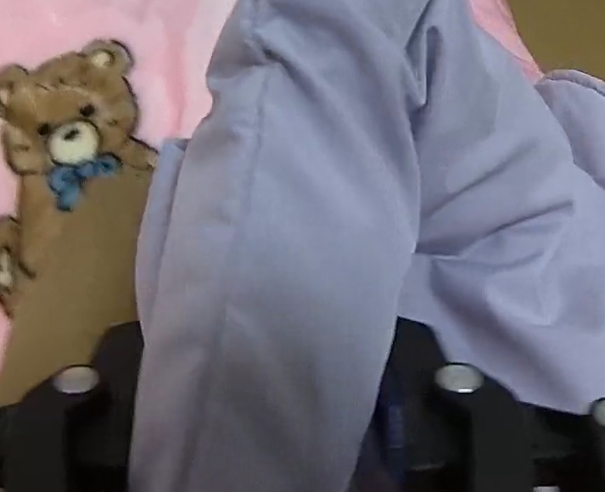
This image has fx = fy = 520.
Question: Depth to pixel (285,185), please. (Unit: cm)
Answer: ~8.5 centimetres

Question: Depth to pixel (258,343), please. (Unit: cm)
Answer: ~7.8 centimetres

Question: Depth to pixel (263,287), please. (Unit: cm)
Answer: ~7.9 centimetres

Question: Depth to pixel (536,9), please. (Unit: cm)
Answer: ~127.3 centimetres

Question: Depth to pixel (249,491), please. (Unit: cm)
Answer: ~7.5 centimetres

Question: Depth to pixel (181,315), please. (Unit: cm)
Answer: ~7.8 centimetres

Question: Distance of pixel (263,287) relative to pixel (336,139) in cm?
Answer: ~3.1 centimetres

